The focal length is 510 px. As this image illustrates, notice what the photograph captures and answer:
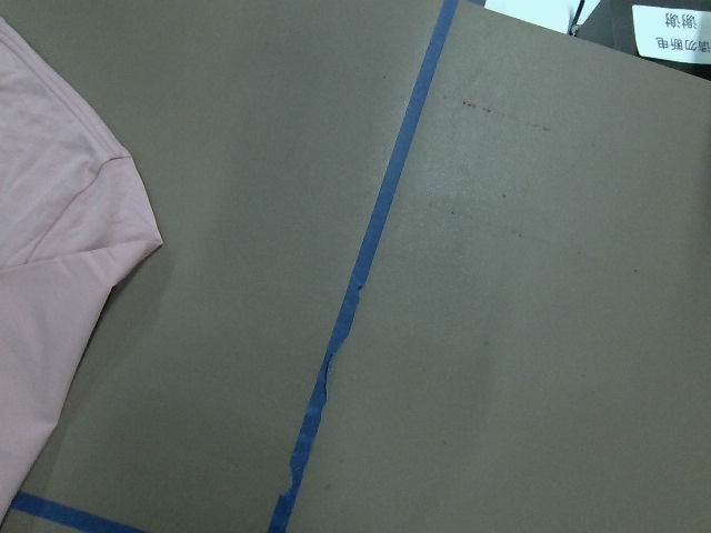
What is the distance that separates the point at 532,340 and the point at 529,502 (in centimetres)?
9.8

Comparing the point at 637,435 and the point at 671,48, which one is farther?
the point at 671,48

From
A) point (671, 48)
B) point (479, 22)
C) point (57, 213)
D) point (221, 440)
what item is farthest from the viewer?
point (671, 48)

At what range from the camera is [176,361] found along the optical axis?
313 mm

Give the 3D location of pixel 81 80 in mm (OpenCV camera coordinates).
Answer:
(-185, -124, 345)

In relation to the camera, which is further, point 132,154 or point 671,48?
point 671,48

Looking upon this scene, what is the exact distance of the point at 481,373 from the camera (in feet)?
1.066

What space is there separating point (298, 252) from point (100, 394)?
146 millimetres

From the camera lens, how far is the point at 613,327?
1.108 ft

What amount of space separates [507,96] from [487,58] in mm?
32

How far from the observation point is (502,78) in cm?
36.7

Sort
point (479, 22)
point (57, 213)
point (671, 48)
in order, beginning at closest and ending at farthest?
point (57, 213) → point (479, 22) → point (671, 48)

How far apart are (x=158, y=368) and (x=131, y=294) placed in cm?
4.9

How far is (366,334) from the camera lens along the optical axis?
1.064 ft

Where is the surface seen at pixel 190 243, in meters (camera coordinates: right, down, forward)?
(-0.106, -0.014, 0.328)

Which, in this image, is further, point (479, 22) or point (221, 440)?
point (479, 22)

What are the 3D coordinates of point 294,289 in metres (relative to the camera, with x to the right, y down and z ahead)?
(-0.039, 0.015, 0.326)

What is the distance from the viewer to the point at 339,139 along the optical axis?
13.73 inches

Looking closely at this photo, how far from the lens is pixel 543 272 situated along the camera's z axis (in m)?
0.341

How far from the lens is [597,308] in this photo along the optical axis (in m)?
0.339

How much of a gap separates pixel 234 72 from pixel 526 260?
235 mm

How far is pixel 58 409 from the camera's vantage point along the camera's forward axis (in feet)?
0.990

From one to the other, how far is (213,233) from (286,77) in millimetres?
121
